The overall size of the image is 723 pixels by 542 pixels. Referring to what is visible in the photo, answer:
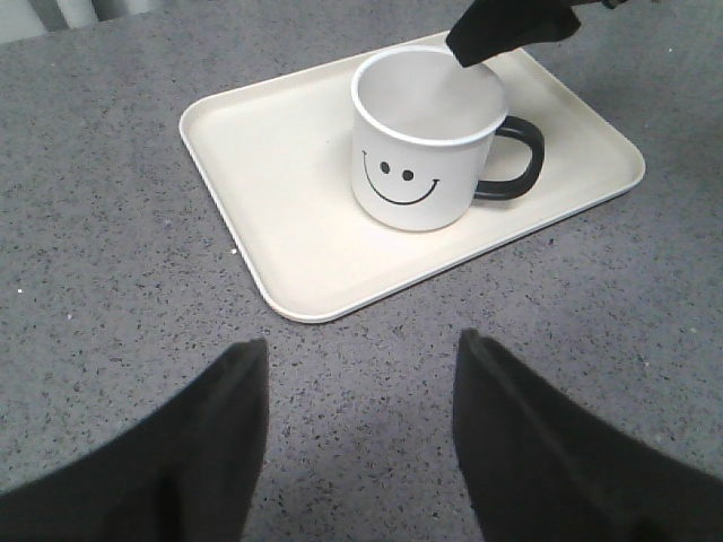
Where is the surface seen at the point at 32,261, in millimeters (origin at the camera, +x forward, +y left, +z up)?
(349, 206, -10)

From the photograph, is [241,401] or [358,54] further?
[358,54]

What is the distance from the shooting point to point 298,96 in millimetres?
457

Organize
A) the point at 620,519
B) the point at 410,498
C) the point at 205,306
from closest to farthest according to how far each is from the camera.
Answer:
1. the point at 620,519
2. the point at 410,498
3. the point at 205,306

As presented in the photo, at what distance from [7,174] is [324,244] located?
0.757 feet

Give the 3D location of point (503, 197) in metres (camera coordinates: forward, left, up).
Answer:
(0.369, -0.094, 0.033)

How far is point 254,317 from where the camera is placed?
33.2 cm

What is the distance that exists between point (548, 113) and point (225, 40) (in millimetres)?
291

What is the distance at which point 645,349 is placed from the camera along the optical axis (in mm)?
334

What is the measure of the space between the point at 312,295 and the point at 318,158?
4.77 inches

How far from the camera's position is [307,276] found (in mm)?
350

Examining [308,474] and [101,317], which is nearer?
[308,474]

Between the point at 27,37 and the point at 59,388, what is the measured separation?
0.348m

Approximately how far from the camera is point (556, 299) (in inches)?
13.85

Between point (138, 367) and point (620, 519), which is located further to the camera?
point (138, 367)

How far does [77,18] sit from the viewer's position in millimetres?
506

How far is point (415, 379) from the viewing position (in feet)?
1.030

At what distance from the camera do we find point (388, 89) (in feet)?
1.198

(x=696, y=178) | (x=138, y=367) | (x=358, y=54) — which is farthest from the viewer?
(x=358, y=54)

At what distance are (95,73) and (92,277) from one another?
0.210m

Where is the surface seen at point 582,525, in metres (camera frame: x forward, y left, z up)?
(0.068, -0.027, -0.034)

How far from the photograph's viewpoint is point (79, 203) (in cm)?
37.9

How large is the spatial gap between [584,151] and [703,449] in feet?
0.745
